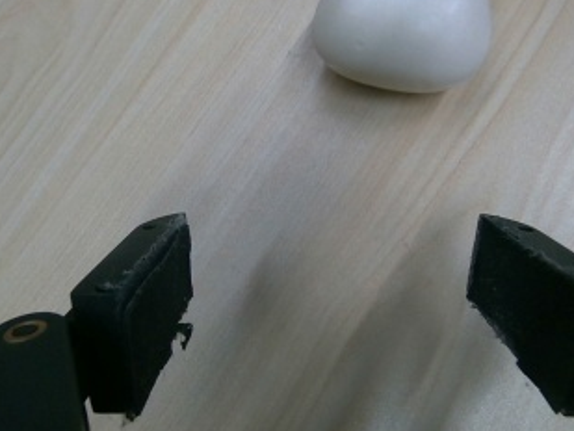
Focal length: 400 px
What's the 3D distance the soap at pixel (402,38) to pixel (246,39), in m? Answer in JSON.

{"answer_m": 0.063}

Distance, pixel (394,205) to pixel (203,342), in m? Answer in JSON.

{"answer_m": 0.074}

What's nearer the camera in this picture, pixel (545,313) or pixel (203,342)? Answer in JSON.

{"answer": "pixel (545,313)"}

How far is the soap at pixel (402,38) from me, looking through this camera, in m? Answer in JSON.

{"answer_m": 0.107}

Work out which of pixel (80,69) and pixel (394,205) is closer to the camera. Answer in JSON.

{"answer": "pixel (394,205)"}

